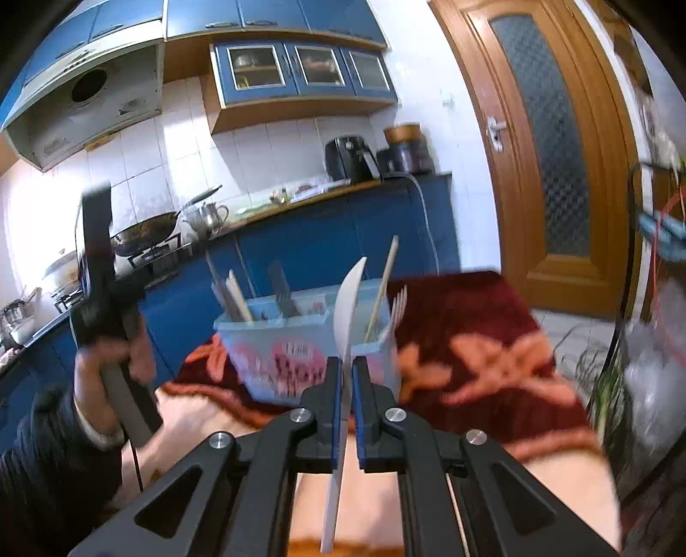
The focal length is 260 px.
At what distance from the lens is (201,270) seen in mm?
722

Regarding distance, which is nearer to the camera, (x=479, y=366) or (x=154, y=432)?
(x=154, y=432)

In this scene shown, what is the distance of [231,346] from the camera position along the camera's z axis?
271 millimetres

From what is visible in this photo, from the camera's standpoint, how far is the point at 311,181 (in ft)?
4.621

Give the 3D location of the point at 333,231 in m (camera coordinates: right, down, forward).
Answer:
(-0.040, -0.252, 0.979)

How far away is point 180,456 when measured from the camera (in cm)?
21.9

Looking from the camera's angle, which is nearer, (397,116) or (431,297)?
(431,297)

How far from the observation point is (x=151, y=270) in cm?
16.1

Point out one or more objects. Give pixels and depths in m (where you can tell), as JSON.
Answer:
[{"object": "white fork", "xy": [399, 306]}, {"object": "white plastic spoon", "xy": [350, 309], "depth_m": 0.141}, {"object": "holder", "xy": [275, 343], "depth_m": 0.243}, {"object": "wooden stick", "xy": [384, 287], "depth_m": 0.238}, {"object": "dark utensil", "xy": [283, 291], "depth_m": 0.229}, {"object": "dark red patterned cloth", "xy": [472, 343], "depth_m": 0.286}]

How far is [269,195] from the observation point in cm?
128.5

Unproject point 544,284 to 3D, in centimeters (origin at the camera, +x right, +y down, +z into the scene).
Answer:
(105.2, -7.0, 108.5)

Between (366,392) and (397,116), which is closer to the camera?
(366,392)

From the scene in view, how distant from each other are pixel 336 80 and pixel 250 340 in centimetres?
142.6

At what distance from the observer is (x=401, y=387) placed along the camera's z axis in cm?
28.4

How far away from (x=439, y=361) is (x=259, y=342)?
0.199 m

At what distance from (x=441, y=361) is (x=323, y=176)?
1.424m

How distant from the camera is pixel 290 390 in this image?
0.878ft

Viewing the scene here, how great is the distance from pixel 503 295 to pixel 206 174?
1.322 metres
